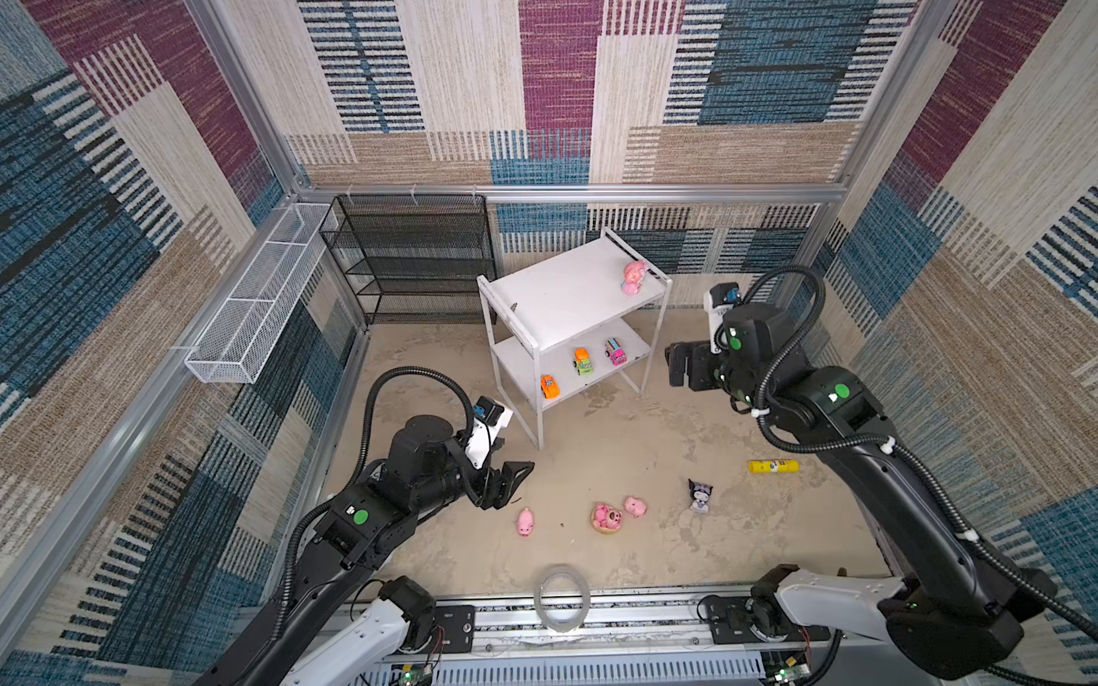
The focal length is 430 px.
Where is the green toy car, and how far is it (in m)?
(581, 362), 0.882 m
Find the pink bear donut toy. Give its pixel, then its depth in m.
(606, 519), 0.837 m
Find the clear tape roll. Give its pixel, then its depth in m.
(578, 578), 0.775 m
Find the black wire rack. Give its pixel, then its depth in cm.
(406, 258), 112.0 cm
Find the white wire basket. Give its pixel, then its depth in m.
(235, 344), 0.720 m
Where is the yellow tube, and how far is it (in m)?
(756, 467), 0.914 m
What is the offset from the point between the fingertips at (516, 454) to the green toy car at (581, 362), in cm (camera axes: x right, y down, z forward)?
11.6, -14.4, 19.1
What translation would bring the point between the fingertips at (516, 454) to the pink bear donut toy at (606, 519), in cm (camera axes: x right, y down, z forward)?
16.1, 16.0, 14.7
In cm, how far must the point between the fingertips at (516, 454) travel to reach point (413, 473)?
22.2
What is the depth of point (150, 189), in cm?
61.6
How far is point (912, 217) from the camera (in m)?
0.792
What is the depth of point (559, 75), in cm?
79.3
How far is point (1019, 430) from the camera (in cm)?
62.0
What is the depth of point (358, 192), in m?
0.950
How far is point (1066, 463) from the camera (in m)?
0.563
